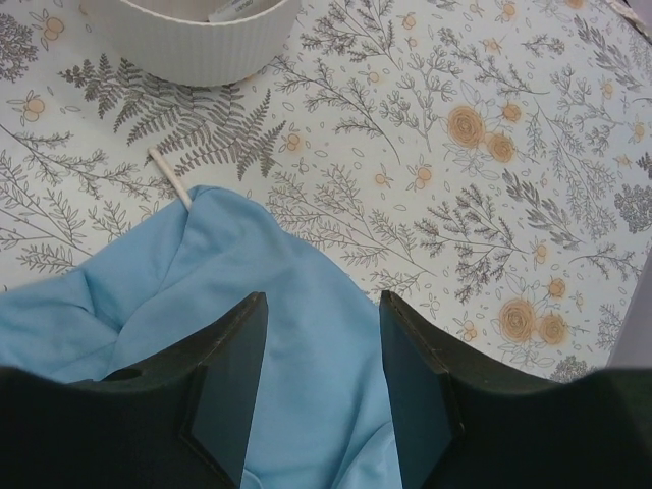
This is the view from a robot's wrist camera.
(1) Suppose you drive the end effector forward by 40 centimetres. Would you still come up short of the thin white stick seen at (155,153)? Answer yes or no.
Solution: no
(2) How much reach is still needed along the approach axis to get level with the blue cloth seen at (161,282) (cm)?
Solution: ~7.5 centimetres
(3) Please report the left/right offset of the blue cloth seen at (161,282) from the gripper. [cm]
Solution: 11.1 centimetres to the left
